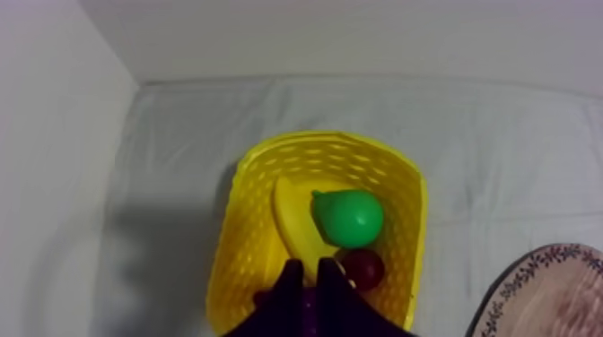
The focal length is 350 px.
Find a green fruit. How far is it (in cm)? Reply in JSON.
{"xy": [348, 210], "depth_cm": 37.2}
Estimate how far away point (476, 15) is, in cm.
36.4
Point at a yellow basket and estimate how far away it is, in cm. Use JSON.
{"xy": [329, 160], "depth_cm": 38.6}
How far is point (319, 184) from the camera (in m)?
0.422
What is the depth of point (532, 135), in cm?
43.6
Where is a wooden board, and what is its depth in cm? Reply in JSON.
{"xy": [543, 302], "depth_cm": 35.1}
